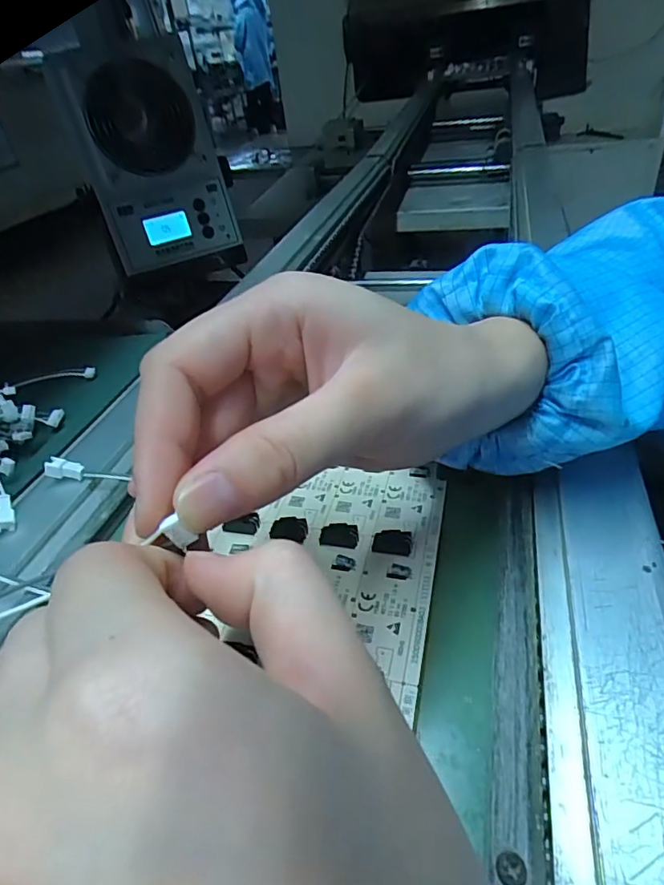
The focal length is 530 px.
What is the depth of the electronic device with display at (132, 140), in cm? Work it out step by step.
Endpoints: (105, 47), (181, 264)
Real span ≈ 27.1 cm
Apparent span = sqrt((181 - 105)^2 + (264 - 47)^2) = 230 px
Distance = focal length * real span / apparent span = 530 * 27.1 / 230 = 62.4 cm
